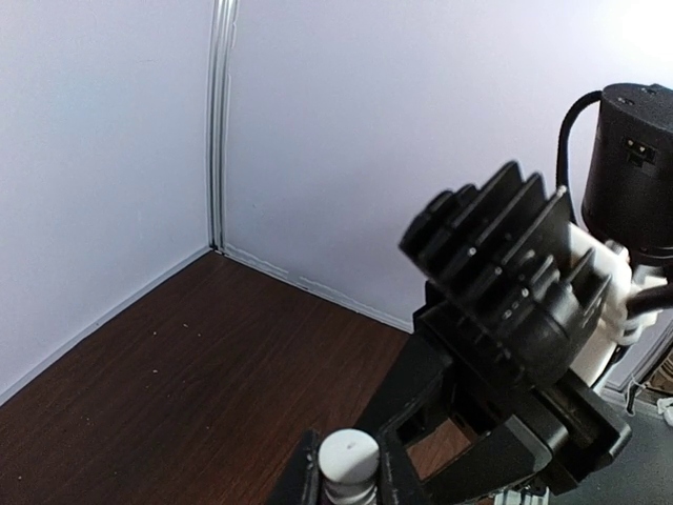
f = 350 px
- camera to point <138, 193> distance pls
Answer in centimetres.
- 57.7 centimetres
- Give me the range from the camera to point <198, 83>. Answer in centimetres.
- 61.3 centimetres
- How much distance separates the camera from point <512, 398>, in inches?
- 3.9 inches
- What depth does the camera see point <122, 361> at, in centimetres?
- 48.9 centimetres
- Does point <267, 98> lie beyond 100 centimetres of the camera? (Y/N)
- N
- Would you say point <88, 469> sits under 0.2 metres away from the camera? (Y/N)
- N
